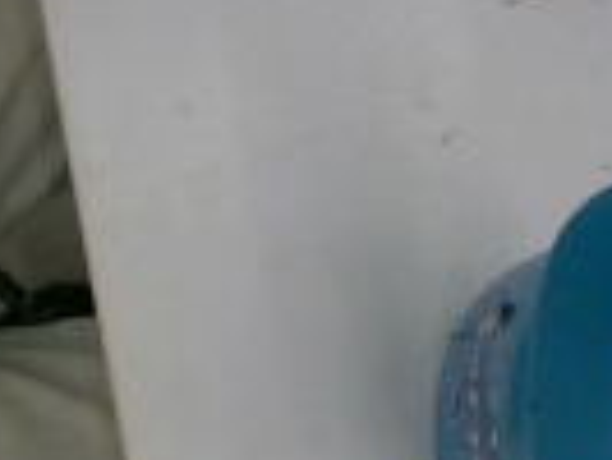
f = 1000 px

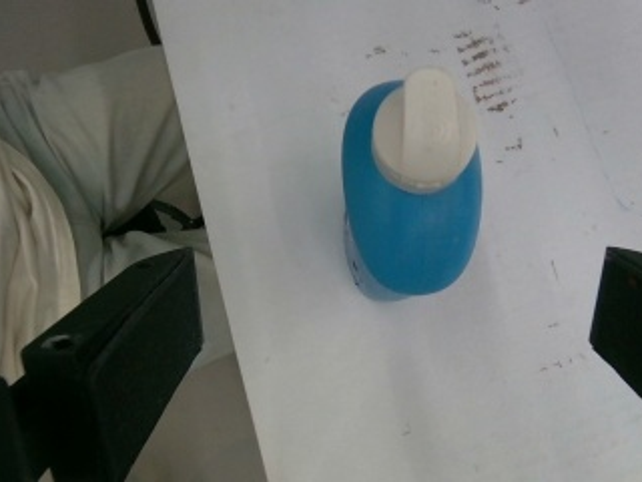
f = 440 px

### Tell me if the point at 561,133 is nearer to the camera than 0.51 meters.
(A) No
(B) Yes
B

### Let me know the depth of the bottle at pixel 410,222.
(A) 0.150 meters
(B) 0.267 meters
A

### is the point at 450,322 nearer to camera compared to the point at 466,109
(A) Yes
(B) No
B

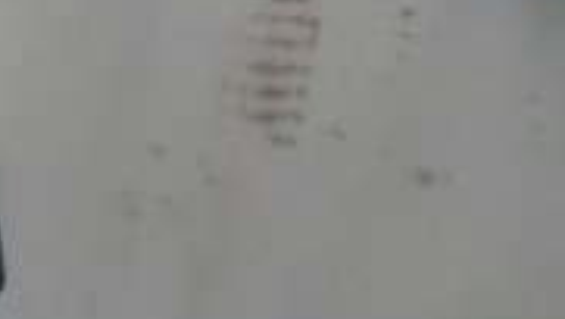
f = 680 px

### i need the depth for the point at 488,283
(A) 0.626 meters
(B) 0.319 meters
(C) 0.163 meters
B

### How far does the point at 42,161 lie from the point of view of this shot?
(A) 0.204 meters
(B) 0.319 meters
B

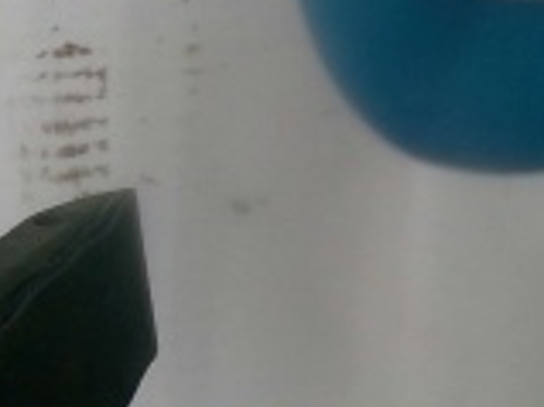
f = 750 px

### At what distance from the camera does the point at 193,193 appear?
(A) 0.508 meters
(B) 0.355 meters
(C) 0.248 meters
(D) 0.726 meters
B

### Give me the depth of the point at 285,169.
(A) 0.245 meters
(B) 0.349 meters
B

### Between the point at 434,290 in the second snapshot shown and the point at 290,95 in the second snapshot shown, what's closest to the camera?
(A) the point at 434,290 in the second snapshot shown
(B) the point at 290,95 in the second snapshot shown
A

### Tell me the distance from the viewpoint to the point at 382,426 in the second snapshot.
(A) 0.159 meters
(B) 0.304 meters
B

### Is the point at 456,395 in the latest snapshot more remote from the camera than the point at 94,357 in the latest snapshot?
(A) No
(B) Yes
B

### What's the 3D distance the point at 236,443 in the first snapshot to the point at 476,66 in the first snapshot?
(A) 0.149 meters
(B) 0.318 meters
A

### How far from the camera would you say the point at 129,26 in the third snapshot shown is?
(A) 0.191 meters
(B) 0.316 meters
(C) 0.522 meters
B

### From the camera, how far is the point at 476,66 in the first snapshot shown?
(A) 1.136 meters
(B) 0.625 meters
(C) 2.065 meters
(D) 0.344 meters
D

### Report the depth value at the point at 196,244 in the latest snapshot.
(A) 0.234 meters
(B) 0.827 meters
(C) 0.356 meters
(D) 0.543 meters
C

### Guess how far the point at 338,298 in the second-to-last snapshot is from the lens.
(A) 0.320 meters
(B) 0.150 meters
A

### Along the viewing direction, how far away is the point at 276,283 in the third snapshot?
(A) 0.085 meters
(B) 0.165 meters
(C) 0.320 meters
C

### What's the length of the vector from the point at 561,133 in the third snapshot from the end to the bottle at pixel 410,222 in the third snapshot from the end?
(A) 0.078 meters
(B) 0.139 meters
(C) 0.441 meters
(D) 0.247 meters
D

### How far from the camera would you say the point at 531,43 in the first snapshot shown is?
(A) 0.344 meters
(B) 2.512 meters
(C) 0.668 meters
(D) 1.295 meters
A

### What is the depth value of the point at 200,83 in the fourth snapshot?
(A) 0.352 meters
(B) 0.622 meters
A

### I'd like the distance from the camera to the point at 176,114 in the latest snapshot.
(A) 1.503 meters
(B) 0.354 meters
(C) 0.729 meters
B

